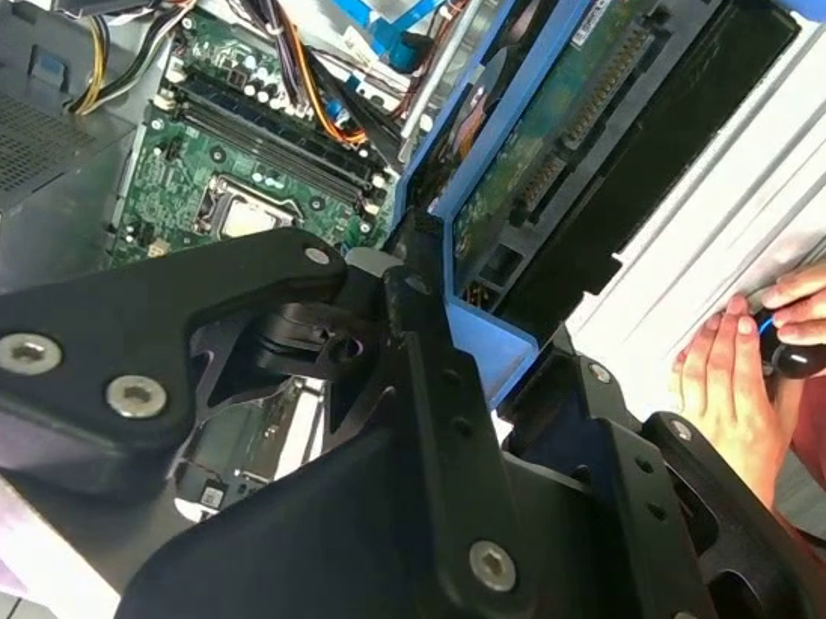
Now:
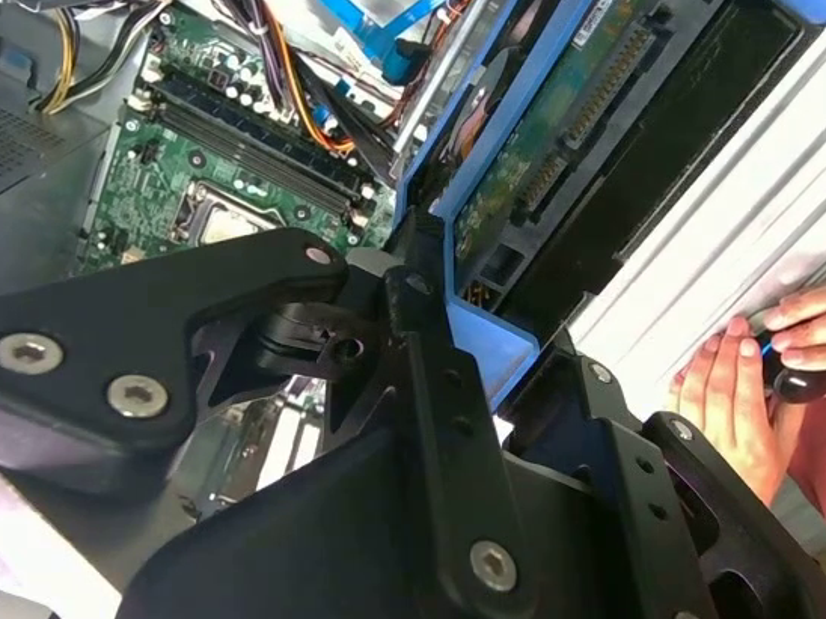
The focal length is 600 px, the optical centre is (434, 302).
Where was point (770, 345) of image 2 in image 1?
[770, 322]
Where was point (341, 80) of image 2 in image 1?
[351, 76]
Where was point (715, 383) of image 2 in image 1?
[715, 360]
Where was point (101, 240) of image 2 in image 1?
[129, 233]
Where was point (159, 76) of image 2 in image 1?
[182, 76]
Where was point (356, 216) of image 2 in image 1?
[368, 204]
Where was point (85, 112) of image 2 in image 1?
[113, 112]
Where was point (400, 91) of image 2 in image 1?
[406, 84]
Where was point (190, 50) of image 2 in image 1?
[210, 52]
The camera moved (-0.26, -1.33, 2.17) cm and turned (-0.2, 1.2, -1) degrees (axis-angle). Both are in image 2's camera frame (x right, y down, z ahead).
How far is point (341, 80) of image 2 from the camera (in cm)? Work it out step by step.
Match in image 1: (351, 76)
Lens distortion: small
Corrected for the turn = (351, 76) rotated by (0.2, -1.2, 1) degrees = (342, 71)
Disparity in y = 71 - 80 = -9 px, too small to triangulate
Estimated depth ~ 32.5 cm
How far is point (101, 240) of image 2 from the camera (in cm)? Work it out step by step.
Match in image 1: (129, 233)
Lens distortion: small
Corrected for the turn = (129, 233) rotated by (0.2, -1.2, 1) degrees = (114, 225)
Disparity in y = 225 - 240 = -15 px
Pixels from centre = 225 - 302 = -77 px
Depth = (focal length * move down - pixels from centre * move ahead) / disparity = (600 * (-1.33) - (-77) * 2.17) / (-15) = (-798 - (-167.09)) / (-15) = -630.91 / (-15) = 42.1 cm
